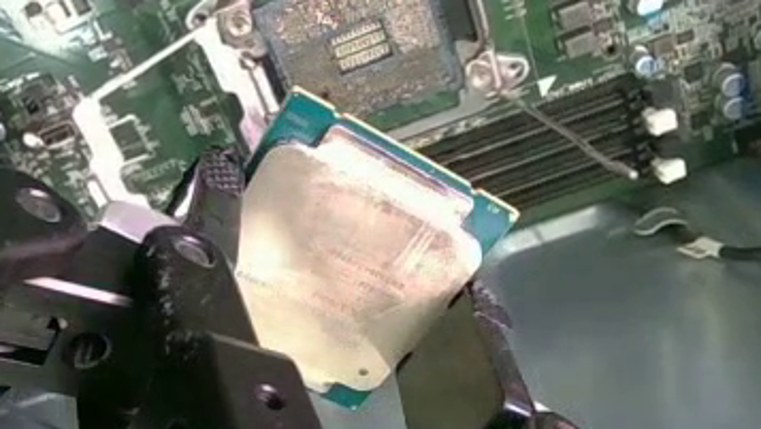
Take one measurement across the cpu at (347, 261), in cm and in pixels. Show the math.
Physical size: about 3.9 cm
Edges: (241, 199), (437, 313)
Size in pixels = sqrt((437 - 241)^2 + (313 - 199)^2) = 227 px
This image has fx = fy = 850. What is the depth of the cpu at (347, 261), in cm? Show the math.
Depth = focal length * physical size / size in pixels = 850 * 3.9 / 227 = 14.6 cm
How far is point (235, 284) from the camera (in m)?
0.11
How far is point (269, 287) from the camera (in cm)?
14.6
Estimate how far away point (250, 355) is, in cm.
9.0
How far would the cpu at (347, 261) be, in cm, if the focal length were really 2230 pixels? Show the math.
Depth = focal length * physical size / size in pixels = 2230 * 3.9 / 227 = 38.3 cm
